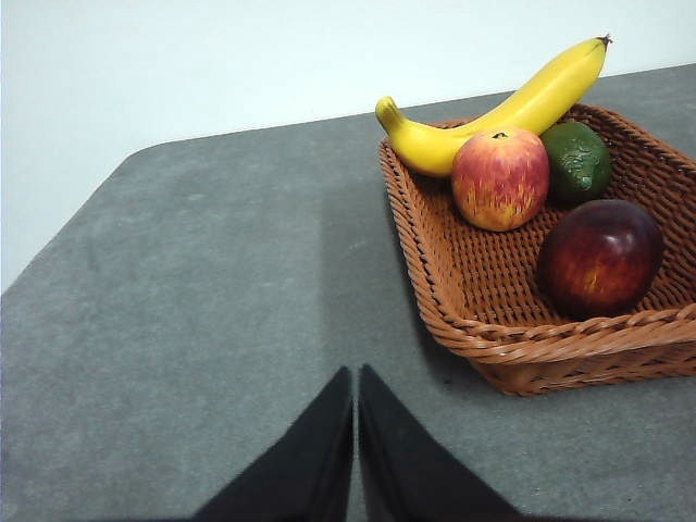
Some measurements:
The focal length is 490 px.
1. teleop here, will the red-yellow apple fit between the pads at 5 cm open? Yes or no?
no
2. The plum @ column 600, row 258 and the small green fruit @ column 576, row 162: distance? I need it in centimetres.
13.2
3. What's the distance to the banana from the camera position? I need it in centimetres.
40.5
